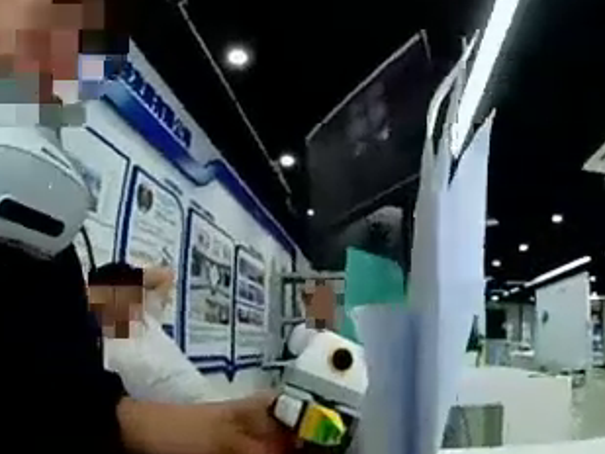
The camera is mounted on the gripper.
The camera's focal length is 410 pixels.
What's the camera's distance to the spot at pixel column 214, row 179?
3363 millimeters

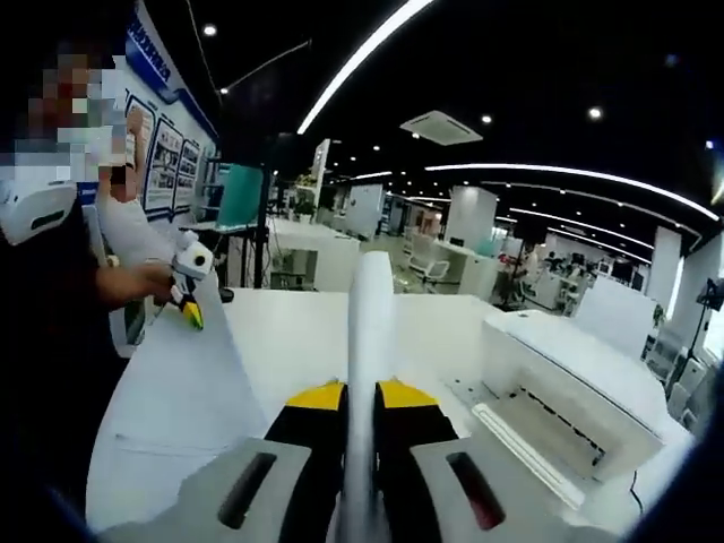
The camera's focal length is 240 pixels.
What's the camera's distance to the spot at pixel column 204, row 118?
2759 millimeters

